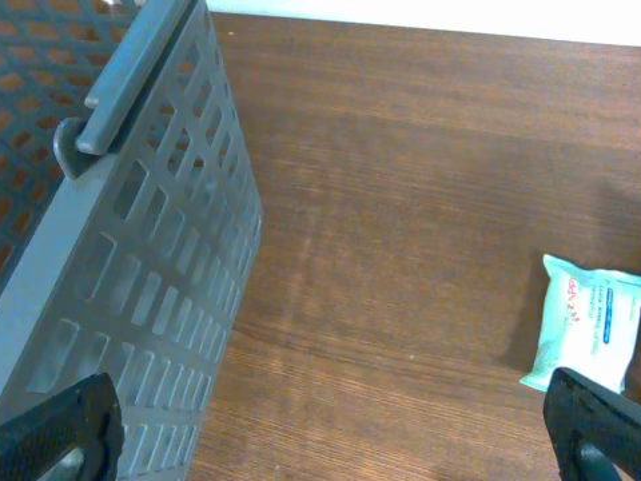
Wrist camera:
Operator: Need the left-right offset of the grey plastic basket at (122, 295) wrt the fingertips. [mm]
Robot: 98 to the left
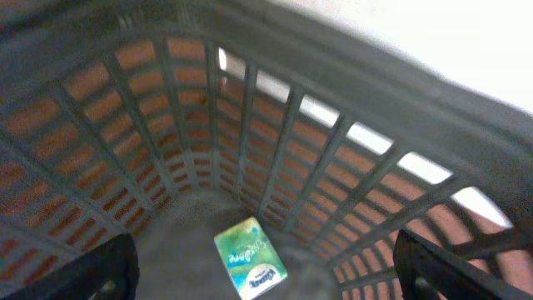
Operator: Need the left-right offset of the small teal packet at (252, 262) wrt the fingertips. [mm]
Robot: 15 to the left
